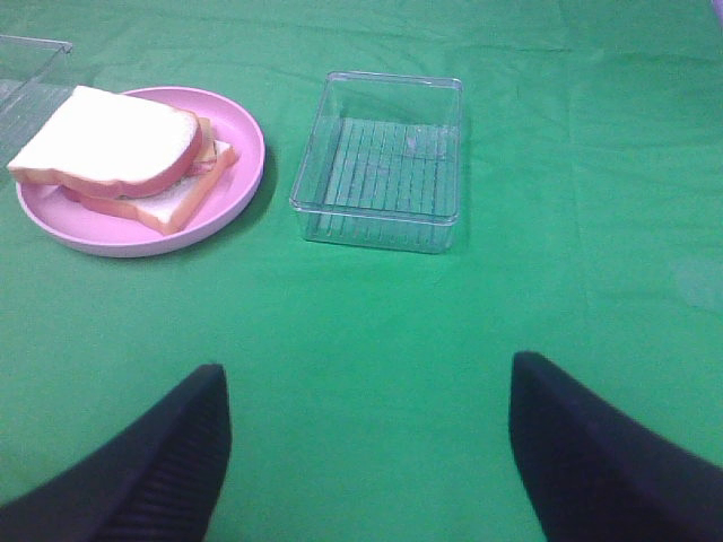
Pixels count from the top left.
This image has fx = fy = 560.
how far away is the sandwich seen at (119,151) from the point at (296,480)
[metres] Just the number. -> 0.300
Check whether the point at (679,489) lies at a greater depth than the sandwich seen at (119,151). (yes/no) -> No
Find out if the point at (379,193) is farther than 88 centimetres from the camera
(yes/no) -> No
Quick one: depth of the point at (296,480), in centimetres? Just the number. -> 34.6
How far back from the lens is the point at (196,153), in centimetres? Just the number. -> 48.9
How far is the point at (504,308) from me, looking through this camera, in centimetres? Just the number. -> 42.9
